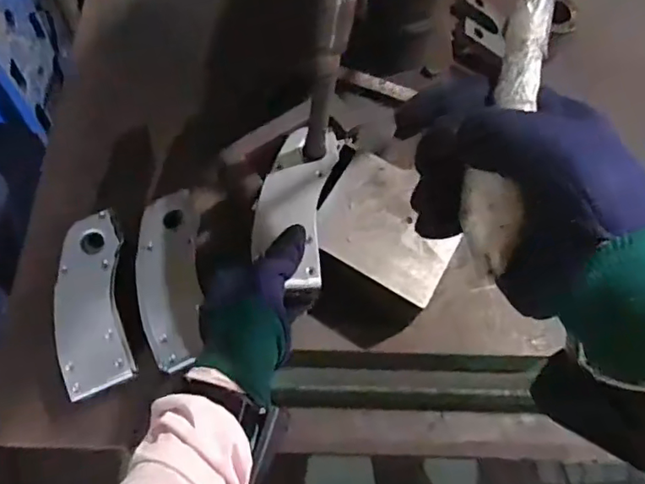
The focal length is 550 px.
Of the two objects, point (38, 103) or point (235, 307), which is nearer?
point (235, 307)

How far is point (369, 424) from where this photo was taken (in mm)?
601

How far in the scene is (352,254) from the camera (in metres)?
0.51

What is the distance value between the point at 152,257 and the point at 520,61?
416mm

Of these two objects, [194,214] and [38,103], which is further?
[38,103]

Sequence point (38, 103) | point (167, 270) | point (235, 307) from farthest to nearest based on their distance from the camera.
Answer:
point (38, 103)
point (167, 270)
point (235, 307)

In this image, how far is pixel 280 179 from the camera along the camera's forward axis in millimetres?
525

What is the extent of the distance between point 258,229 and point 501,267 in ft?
0.90

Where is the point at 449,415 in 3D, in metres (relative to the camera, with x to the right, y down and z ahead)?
(0.127, 0.176, 0.611)

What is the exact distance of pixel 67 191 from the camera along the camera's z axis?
0.66 meters

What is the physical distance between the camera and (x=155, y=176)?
2.259 feet

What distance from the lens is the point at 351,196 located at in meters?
0.54

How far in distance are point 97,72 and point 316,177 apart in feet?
1.14

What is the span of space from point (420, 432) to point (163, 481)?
317 mm

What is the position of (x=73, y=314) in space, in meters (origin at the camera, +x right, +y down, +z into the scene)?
(-0.250, 0.070, 0.538)

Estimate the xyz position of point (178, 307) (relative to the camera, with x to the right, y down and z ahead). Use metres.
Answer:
(-0.148, 0.064, 0.553)

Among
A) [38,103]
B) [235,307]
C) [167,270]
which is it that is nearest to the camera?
[235,307]

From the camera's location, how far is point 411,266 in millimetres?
515

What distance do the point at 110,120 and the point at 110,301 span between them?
0.849ft

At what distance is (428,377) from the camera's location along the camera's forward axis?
1.934 ft

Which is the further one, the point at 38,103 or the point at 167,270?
the point at 38,103

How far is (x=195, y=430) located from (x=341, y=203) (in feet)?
0.81

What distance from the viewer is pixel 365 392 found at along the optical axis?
598mm
